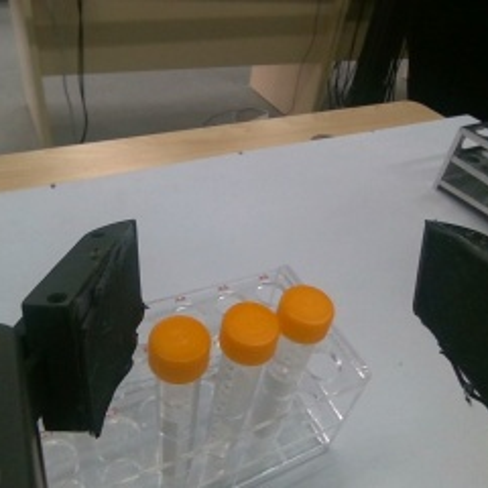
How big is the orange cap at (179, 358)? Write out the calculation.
Actual span: about 2.2 cm
Opposite edges: (179, 316), (179, 383)
Span in pixels = 383 - 316 = 67 px
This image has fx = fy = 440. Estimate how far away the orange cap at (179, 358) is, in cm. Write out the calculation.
Distance = focal length * actual span / span in pixels = 440 * 2.2 / 67 = 14.4 cm
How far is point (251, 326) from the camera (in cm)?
15.5
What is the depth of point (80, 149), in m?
0.494
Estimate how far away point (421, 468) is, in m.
0.247
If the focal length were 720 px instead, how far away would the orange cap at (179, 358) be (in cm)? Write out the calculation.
Distance = focal length * actual span / span in pixels = 720 * 2.2 / 67 = 23.6 cm
